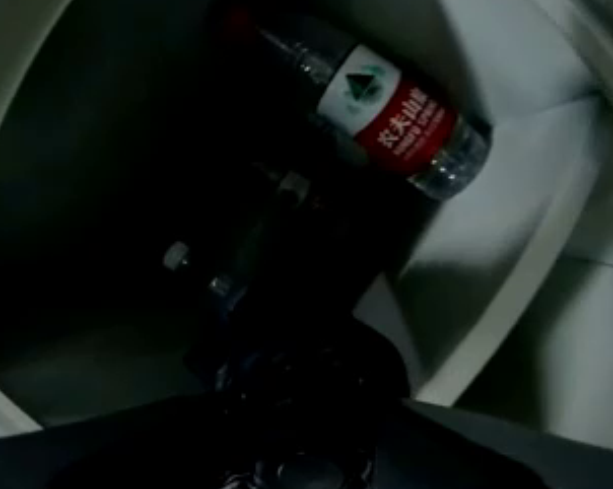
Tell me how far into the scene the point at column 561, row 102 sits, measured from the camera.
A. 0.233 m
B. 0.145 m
B
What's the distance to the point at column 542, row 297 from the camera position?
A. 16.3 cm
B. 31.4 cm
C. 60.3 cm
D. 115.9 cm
B
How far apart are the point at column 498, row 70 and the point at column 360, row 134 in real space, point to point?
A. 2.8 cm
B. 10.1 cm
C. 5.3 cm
B
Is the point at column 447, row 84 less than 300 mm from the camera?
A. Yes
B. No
A
